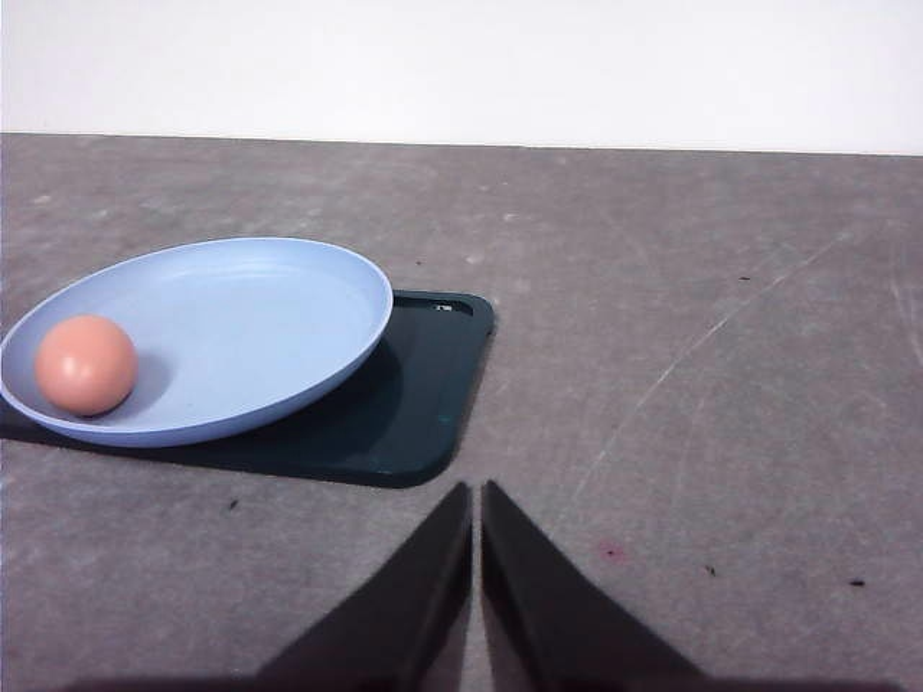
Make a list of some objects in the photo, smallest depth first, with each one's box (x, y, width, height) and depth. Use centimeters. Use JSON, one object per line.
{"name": "orange ball", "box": [33, 314, 104, 101], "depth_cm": 30.0}
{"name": "black tray", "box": [0, 291, 493, 196], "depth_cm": 31.9}
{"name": "light blue oval plate", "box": [0, 238, 392, 209], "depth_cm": 37.7}

